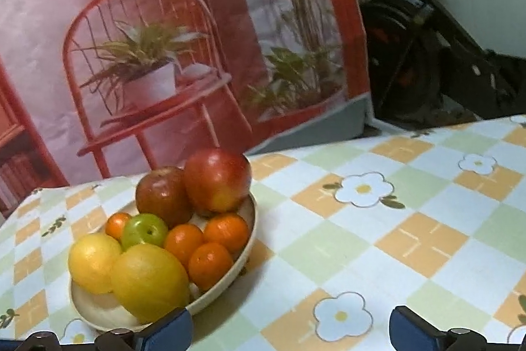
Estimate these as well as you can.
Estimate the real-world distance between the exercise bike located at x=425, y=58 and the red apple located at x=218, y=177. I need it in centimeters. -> Approximately 102.5 cm
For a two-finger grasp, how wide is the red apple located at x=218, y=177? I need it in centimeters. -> Approximately 5.7 cm
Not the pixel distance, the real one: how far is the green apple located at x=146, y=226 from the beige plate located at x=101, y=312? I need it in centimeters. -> Approximately 8.9 cm
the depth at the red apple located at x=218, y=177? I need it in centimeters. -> Approximately 28.1 cm
